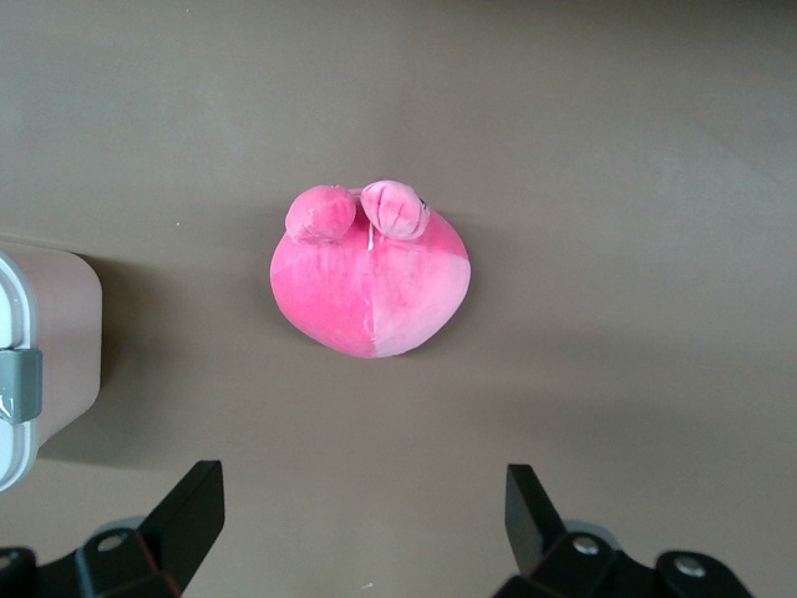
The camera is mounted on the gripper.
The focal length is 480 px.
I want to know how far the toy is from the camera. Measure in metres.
0.397
